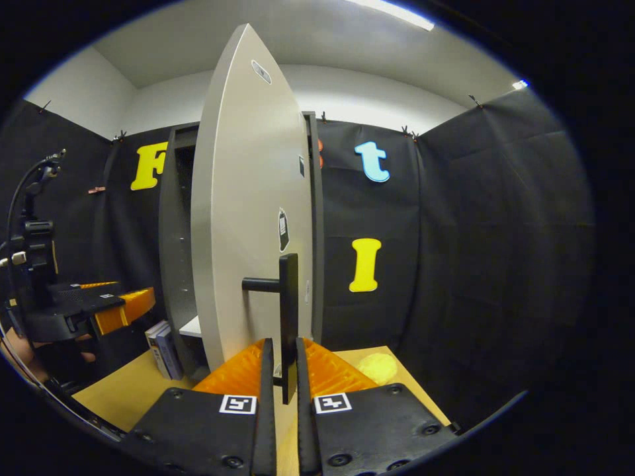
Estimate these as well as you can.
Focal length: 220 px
From the camera, how far is the point at (319, 274)?
(A) 1634 mm
(B) 203 mm
(C) 815 mm
(D) 407 mm
=> (D) 407 mm
From this vantage point, how far off is the point at (434, 307)?
(A) 1699 mm
(B) 847 mm
=> (B) 847 mm
Where along the depth axis is the point at (181, 104), counting from the camera?
(A) 791 mm
(B) 1626 mm
=> (A) 791 mm
From this vantage point, how far off is the point at (135, 270)?
(A) 716 mm
(B) 1553 mm
(C) 1054 mm
(D) 2286 mm
=> (A) 716 mm
Checking: how far is the point at (317, 227) from the point at (171, 279)?
(A) 331 mm
(B) 707 mm
=> (A) 331 mm
Can you tell how far the point at (357, 153) is from the camera?
(A) 962 mm
(B) 1658 mm
(C) 558 mm
=> (A) 962 mm
How far back from the lens is the point at (317, 227)?
(A) 401 mm
(B) 187 mm
=> (A) 401 mm
Give the depth of the point at (171, 279) relative to the camera.
(A) 212 mm
(B) 1079 mm
(C) 627 mm
(D) 364 mm
=> (D) 364 mm
